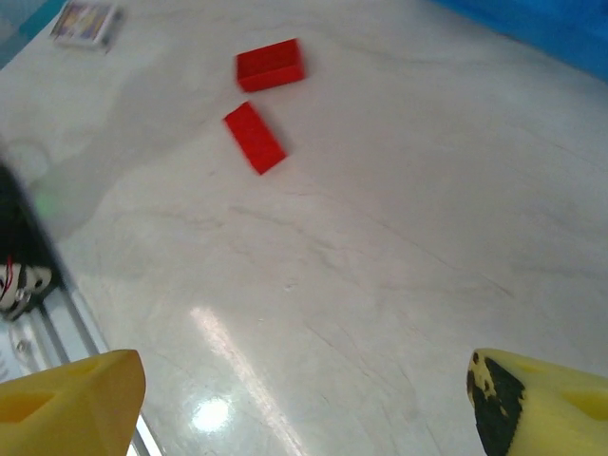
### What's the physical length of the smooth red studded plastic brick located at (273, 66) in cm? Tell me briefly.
Estimated 6.4 centimetres.

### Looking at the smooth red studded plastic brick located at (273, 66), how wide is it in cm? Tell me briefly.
Around 3.5 centimetres, I'd say.

